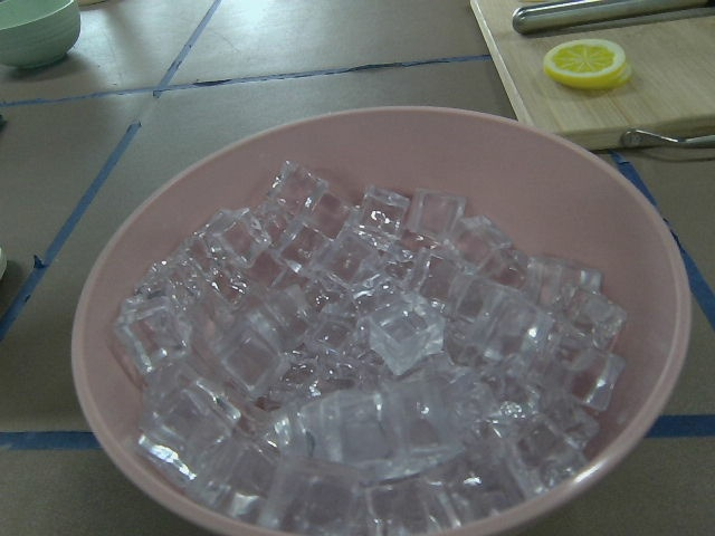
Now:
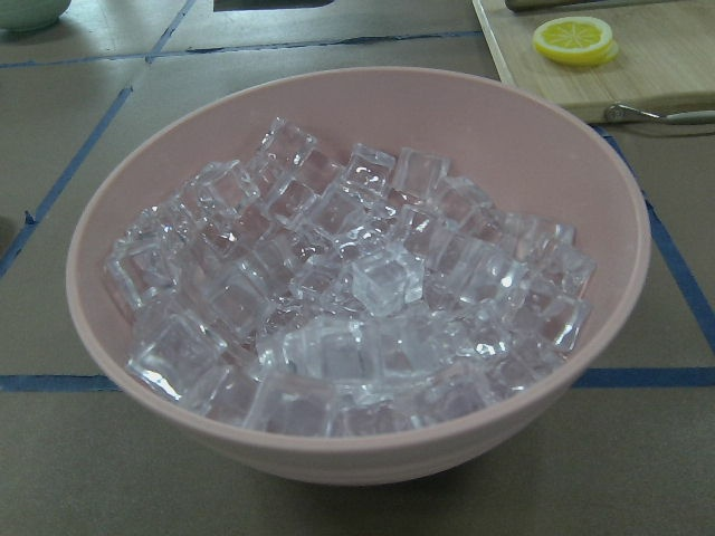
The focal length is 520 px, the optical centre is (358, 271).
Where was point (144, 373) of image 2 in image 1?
[153, 449]
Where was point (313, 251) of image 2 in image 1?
[327, 300]
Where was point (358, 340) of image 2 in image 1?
[378, 407]
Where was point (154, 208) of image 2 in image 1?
[164, 262]
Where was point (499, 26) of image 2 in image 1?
[508, 50]
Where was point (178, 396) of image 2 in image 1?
[192, 475]
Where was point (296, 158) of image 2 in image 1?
[307, 201]
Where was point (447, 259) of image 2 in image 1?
[467, 304]
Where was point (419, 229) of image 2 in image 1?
[436, 272]
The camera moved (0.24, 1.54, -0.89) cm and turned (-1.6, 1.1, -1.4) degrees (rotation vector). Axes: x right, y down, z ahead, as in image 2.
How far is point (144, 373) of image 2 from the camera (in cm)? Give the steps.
Same point in image 1: (153, 449)
Lens distortion: small
With the camera's turn undone = (153, 449) rotated by (1.6, -1.1, 1.4) degrees = (139, 429)
Parallax in y = 429 − 373 = 56 px
Pixels from centre = 429 − 271 = 158 px
Depth = (focal length × move down − pixels from centre × move ahead) / parallax = (520 × 1.54 − 158 × (-0.89)) / 56 = (800.8 − (-140.62)) / 56 = 941.42 / 56 = 16.8 cm
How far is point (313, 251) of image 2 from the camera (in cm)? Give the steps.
Same point in image 1: (327, 300)
Lens distortion: small
With the camera's turn undone = (327, 300) rotated by (1.6, -1.1, 1.4) degrees = (316, 285)
Parallax in y = 285 − 251 = 34 px
Pixels from centre = 285 − 271 = 14 px
Depth = (focal length × move down − pixels from centre × move ahead) / parallax = (520 × 1.54 − 14 × (-0.89)) / 34 = (800.8 − (-12.46)) / 34 = 813.26 / 34 = 23.9 cm
